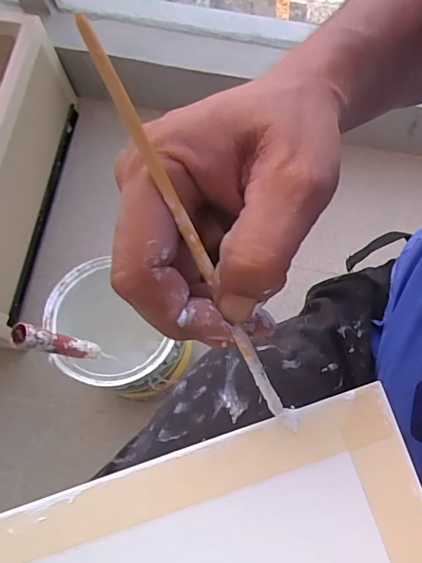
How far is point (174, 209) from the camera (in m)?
0.167
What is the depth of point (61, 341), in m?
0.516
